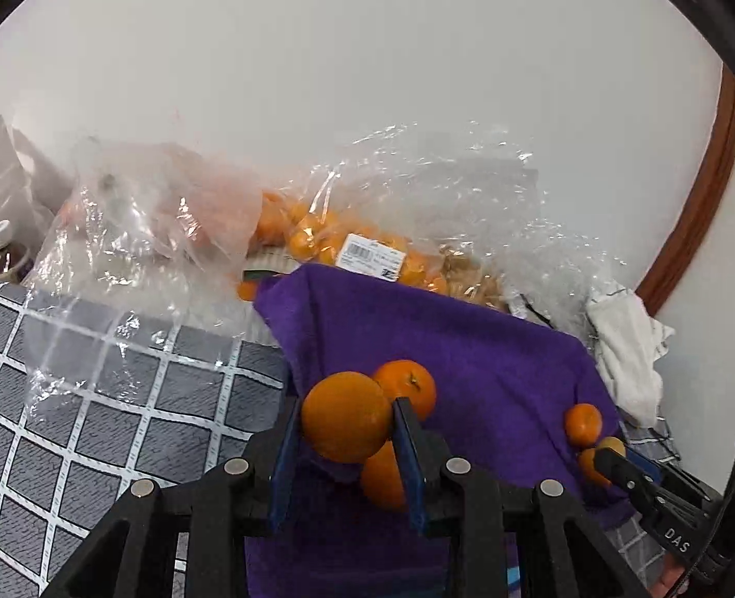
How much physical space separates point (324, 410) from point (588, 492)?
0.851ft

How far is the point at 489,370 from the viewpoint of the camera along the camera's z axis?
266 millimetres

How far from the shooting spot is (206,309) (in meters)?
0.200

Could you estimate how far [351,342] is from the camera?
23.1cm

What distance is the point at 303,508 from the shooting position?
117 mm

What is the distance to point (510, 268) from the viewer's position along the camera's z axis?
352mm

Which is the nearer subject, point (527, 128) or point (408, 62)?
point (408, 62)

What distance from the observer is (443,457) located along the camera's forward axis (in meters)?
0.078

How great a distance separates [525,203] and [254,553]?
436 mm

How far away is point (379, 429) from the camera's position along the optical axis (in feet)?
0.333

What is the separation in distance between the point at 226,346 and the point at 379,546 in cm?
15.1

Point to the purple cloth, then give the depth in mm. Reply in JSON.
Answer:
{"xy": [481, 359], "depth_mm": 273}

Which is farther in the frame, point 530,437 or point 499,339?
point 499,339

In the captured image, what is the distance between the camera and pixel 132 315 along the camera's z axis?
166mm

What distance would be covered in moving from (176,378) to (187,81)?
31.6cm

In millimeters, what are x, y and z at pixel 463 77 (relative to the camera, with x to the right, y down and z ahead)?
(113, -254, 288)

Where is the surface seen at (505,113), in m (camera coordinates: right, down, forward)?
(0.172, -0.230, 0.316)

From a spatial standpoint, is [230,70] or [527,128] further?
[527,128]
